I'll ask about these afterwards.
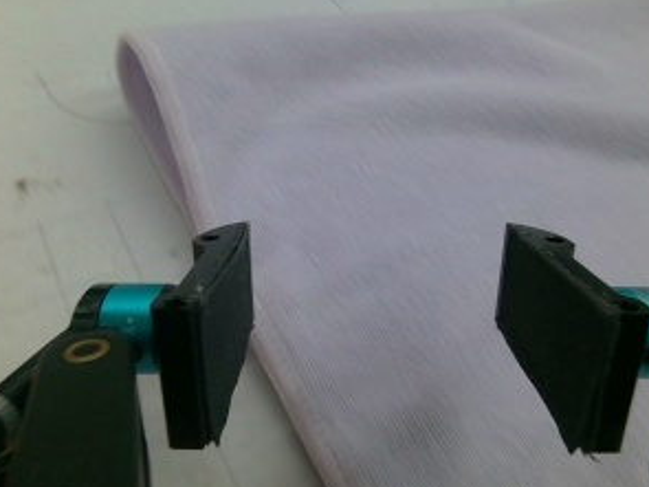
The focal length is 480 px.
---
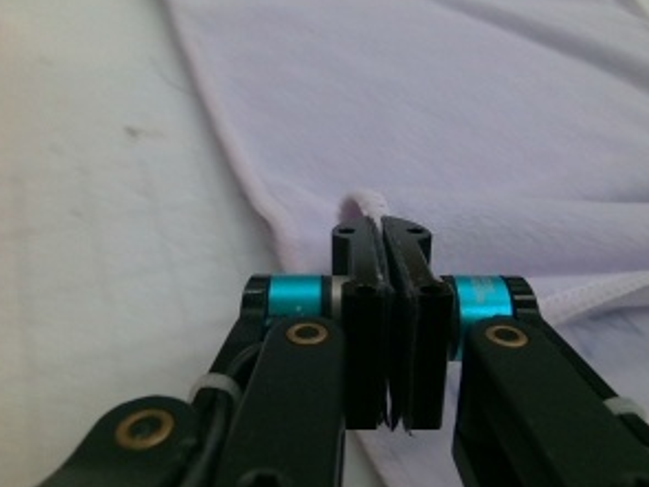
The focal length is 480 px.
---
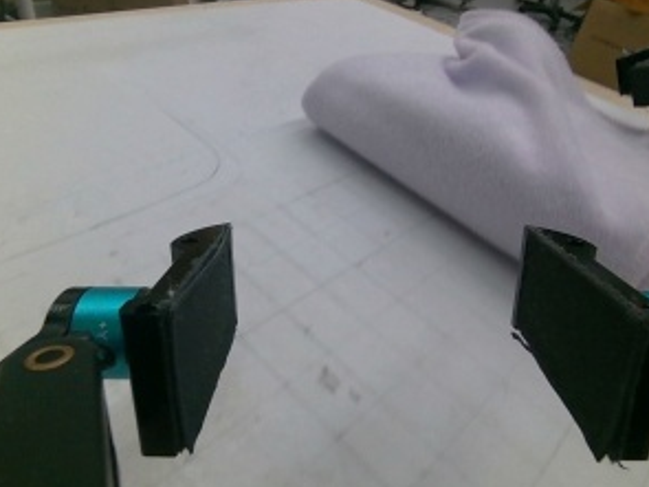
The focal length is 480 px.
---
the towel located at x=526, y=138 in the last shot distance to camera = 20.5 cm
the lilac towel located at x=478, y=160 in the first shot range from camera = 19.2 cm
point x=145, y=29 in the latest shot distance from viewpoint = 36.7 cm
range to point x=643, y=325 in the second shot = 16.5 cm
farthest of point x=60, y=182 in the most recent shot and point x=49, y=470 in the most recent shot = point x=60, y=182 in the most recent shot
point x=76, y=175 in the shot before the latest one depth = 16.4 cm
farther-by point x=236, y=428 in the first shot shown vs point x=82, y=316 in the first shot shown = 4.3 cm
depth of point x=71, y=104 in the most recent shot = 26.6 cm
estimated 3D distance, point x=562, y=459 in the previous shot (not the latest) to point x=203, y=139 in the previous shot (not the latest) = 16.9 cm
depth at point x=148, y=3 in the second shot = 24.5 cm
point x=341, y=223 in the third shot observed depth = 22.1 cm
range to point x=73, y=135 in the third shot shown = 24.3 cm
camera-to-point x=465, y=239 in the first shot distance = 16.9 cm
